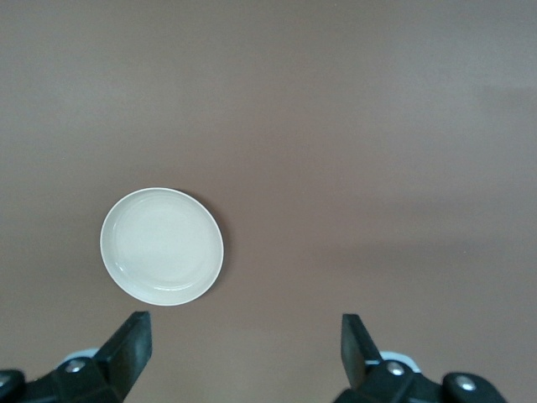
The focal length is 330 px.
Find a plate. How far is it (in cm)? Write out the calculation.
Position in the image: (161, 239)
Opposite edges: (101, 246), (222, 246)
Apparent size = 222 - 101 = 121 px
Physical size ≈ 19.6 cm
Depth = focal length * physical size / apparent size = 330 * 19.6 / 121 = 53.5 cm
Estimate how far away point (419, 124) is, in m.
0.49
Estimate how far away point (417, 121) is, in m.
0.49
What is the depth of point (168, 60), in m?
0.48
